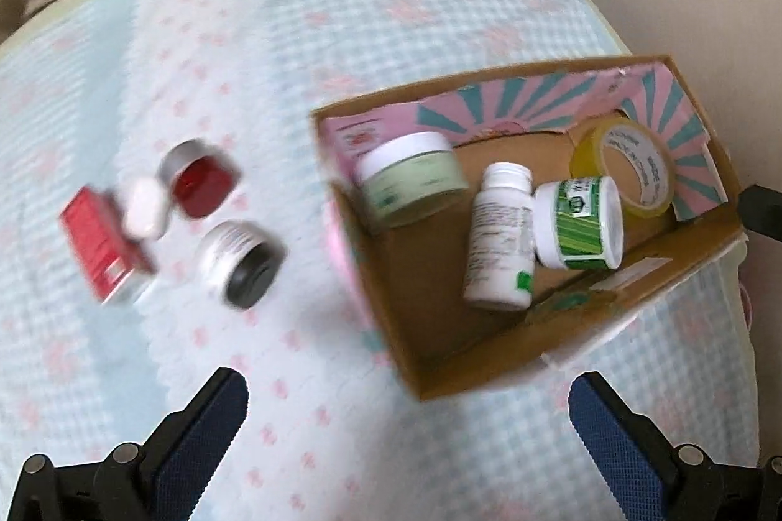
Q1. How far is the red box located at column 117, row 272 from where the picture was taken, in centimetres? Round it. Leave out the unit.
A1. 25

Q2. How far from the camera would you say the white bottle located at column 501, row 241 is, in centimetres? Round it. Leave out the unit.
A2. 27

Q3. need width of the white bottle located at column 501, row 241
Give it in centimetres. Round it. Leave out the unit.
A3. 5

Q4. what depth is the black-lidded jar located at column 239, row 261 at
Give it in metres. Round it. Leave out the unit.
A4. 0.25

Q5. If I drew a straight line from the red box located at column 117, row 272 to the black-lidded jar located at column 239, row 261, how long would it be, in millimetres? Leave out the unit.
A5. 123

